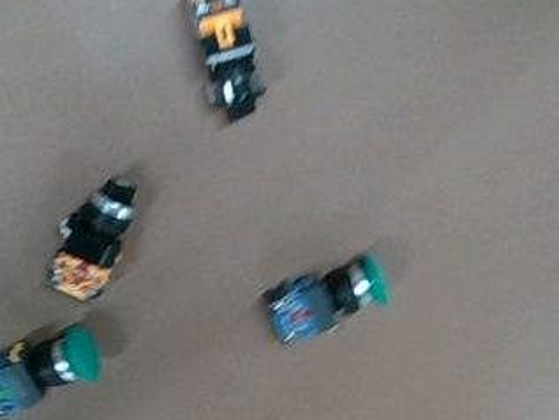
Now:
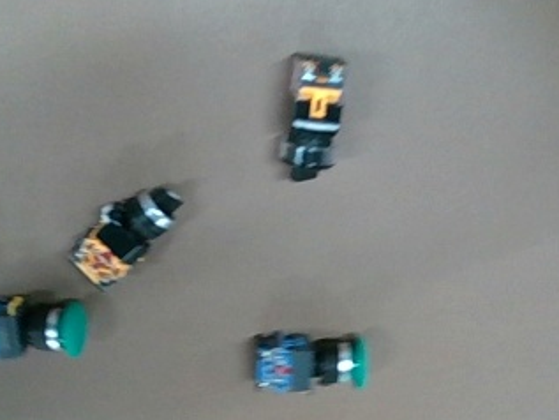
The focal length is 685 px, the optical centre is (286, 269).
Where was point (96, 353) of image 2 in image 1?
[115, 369]
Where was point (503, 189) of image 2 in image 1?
[449, 49]
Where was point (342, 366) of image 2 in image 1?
[359, 289]
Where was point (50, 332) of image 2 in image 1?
[60, 365]
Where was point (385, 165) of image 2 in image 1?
[320, 71]
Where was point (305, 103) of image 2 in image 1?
[211, 36]
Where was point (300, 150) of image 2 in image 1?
[227, 87]
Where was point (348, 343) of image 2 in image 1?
[357, 264]
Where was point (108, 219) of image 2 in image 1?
[69, 231]
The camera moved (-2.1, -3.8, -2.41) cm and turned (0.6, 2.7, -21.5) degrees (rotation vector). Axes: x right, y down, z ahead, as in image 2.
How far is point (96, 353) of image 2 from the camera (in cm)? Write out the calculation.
Match in image 1: (115, 369)
Lens distortion: small
Corrected for the turn = (115, 369) rotated by (-0.6, -2.7, 21.5) degrees = (54, 301)
Shift in y = 301 − 353 = -52 px
Pixels from centre = 301 − 269 = 32 px
Depth = (focal length × move down − pixels from centre × move ahead) / shift = (685 × (-3.8) − 32 × (-2.41)) / (-52) = (-2603 − (-77.12)) / (-52) = -2525.88 / (-52) = 48.6 cm
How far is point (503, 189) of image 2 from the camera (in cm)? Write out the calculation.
Match in image 1: (449, 49)
Lens distortion: small
Corrected for the turn = (449, 49) rotated by (-0.6, -2.7, 21.5) degrees = (482, 127)
Shift in y = 127 − 189 = -62 px
Pixels from centre = 127 − 269 = -142 px
Depth = (focal length × move down − pixels from centre × move ahead) / shift = (685 × (-3.8) − (-142) × (-2.41)) / (-62) = (-2603 − 342.22) / (-62) = -2945.22 / (-62) = 47.5 cm
